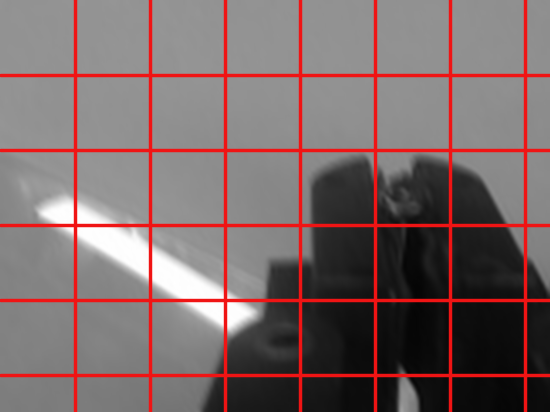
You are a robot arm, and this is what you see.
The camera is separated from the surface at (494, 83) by 18 cm.
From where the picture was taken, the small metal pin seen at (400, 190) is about 10 cm away.
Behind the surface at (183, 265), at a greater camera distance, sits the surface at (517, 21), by 3 cm.
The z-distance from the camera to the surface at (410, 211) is 9 cm.
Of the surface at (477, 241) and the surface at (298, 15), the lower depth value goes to the surface at (477, 241).
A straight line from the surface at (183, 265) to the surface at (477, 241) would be 9 cm long.
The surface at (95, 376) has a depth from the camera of 15 cm.
